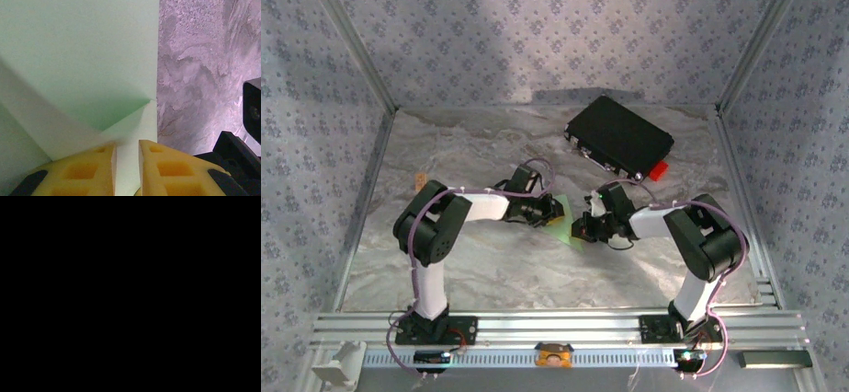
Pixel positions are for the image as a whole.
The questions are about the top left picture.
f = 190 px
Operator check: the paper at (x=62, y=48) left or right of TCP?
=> left
